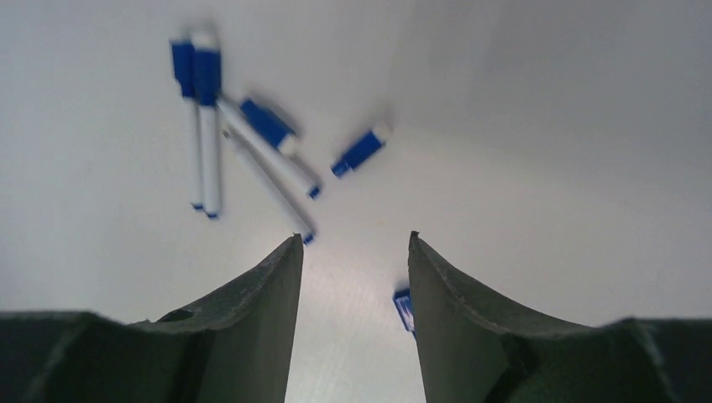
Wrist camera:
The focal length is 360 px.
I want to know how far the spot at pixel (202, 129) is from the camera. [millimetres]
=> Estimated at 224 millimetres.
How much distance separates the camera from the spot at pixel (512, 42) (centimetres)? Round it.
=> 19 centimetres or so.
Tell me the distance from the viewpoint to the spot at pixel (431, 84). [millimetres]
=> It's 199 millimetres away.
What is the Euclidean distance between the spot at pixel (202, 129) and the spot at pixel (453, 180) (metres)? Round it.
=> I'd say 0.16 metres.
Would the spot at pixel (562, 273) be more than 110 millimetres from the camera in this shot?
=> yes
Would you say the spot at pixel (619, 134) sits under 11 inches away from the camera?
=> yes
